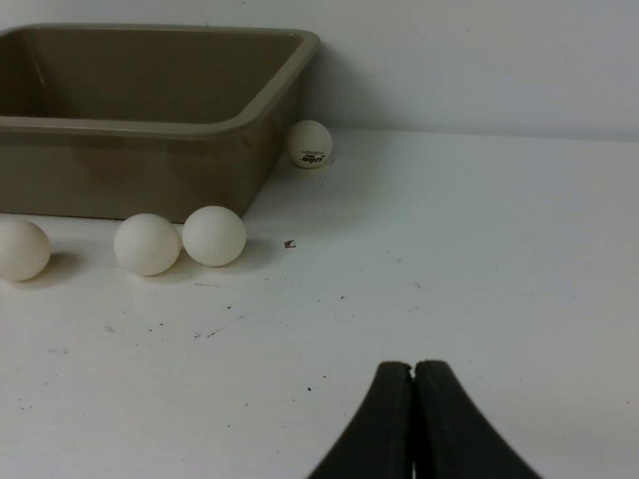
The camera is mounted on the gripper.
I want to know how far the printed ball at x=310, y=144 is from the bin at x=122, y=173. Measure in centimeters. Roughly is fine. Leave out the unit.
15
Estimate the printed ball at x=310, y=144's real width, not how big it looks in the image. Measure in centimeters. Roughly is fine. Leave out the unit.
4
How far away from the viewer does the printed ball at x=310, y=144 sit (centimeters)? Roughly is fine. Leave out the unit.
51
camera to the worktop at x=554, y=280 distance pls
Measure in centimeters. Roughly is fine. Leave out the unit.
39
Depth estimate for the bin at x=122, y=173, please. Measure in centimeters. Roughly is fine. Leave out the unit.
42
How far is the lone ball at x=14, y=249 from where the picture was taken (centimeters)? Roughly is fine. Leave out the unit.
38
